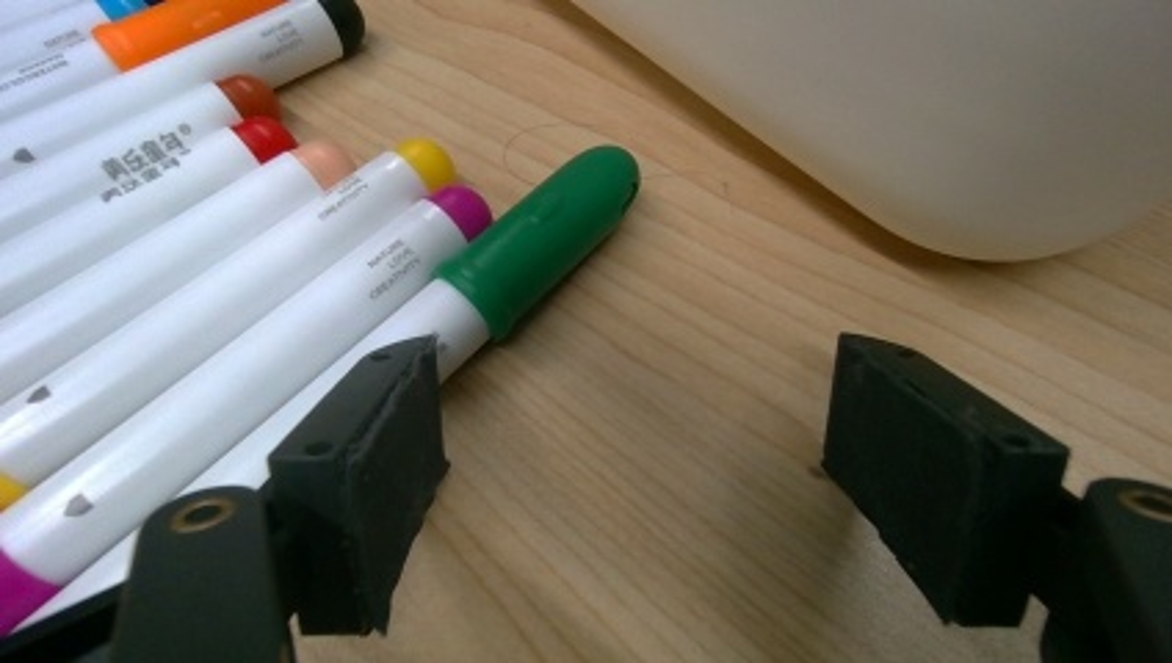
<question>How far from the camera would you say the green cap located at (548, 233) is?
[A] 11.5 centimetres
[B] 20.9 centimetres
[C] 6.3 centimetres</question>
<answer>[A]</answer>
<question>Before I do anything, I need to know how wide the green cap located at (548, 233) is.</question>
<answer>1.6 centimetres</answer>
